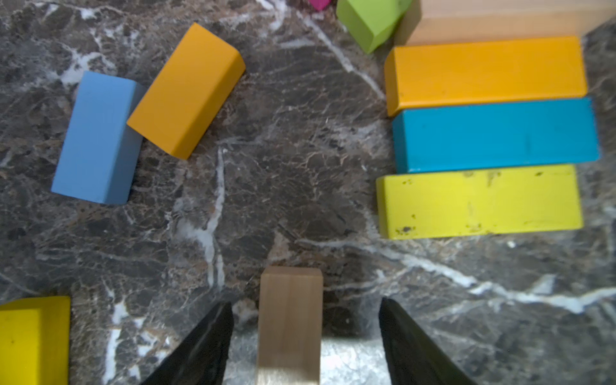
What's the spatial distance between the light blue block seen at <97, 140> and the tan block seen at <289, 327>? Answer: 12.7 cm
I'd like the real length of the light blue block seen at <97, 140>, please. Answer: 6.0 cm
What's the depth to the tan block seen at <289, 327>? Answer: 9.8 cm
